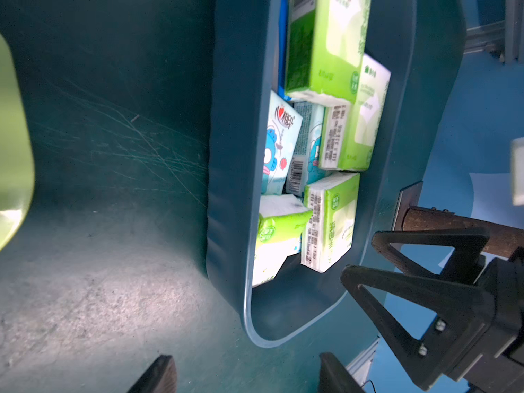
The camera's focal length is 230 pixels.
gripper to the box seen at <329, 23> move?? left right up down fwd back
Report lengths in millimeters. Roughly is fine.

right 47; up 123; forward 105

